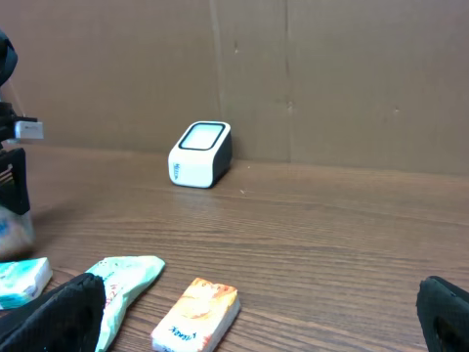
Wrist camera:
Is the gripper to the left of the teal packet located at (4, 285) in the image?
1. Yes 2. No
2. No
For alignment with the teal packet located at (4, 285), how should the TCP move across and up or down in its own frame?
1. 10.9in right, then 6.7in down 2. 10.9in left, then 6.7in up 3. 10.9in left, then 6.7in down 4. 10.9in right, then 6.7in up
3. 10.9in left, then 6.7in down
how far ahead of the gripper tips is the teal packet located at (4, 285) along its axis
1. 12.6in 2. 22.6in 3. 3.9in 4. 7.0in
4. 7.0in
